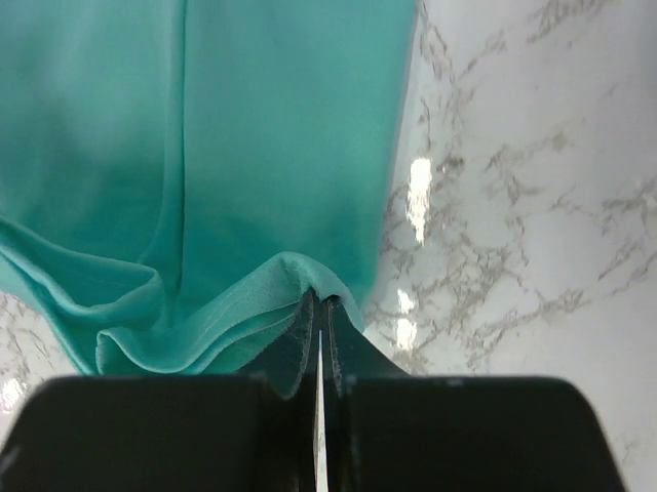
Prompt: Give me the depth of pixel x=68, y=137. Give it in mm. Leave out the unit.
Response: 206

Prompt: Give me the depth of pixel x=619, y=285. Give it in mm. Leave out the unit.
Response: 204

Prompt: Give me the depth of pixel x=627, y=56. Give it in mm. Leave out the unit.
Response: 173

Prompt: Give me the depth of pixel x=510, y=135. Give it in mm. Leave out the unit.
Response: 187

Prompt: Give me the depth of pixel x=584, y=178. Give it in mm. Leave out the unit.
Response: 190

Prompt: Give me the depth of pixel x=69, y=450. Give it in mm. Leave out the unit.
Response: 31

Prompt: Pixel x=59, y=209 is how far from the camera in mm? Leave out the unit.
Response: 218

